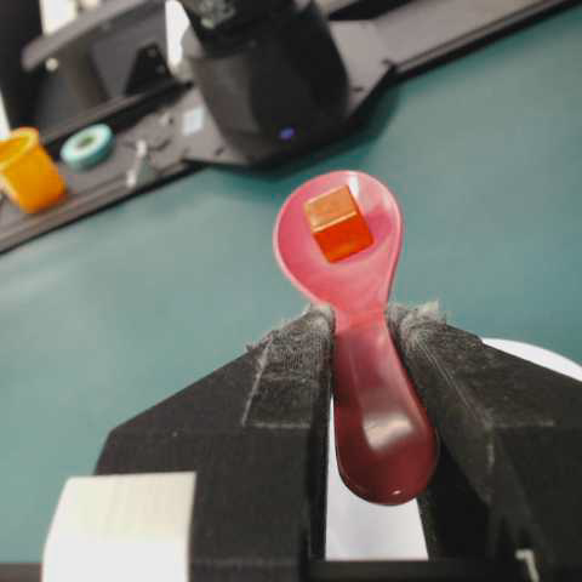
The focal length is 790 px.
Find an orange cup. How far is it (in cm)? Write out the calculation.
Pixel: (23, 167)
Edge pixels: (2, 139), (41, 210)
Size in the image = √((41 - 2)² + (210 - 139)²) = 81 px
Real size ≈ 8.2 cm
Distance from the camera = focal length · real size / size in the image = 790 · 8.2 / 81 = 80.0 cm
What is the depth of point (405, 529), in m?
0.38
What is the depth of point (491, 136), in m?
0.60
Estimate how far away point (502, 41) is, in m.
0.69
